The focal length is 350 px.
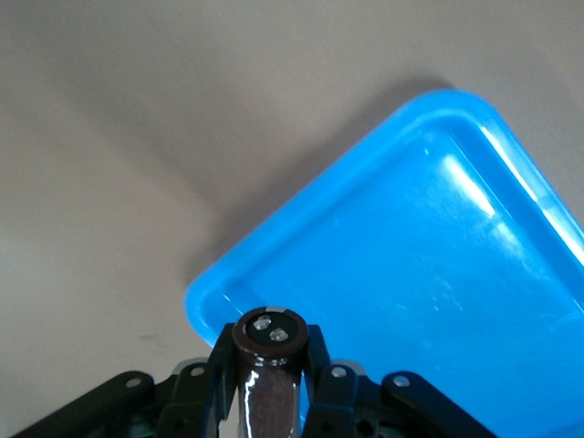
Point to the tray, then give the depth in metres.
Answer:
(411,255), 0.262 metres

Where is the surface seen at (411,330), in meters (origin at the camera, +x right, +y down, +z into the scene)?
(0.094, 0.087, 0.286)

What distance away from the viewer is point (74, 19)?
24.3 centimetres

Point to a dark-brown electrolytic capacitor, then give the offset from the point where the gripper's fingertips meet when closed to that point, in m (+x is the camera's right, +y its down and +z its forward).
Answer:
(268,375), offset (0.001, -0.007, -0.036)

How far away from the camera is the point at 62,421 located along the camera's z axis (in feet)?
0.302

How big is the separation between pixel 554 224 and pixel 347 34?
17.1 centimetres

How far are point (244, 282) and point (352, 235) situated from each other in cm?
9.8

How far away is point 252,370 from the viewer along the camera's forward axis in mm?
129

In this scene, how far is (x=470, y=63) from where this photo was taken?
21.3 cm

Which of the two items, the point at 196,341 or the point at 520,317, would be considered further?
the point at 196,341

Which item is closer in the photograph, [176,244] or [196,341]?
[176,244]

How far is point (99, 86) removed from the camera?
25.7cm

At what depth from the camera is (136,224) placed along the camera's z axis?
295mm

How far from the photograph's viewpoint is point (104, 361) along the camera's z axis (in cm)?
36.3

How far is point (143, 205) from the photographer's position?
288 millimetres

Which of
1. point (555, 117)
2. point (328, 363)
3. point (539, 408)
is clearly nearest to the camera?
point (328, 363)

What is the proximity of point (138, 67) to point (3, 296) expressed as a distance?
0.279 meters

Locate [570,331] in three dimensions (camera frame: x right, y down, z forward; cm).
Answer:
(20.7, 8.2, 26.3)

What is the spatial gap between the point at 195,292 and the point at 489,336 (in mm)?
232
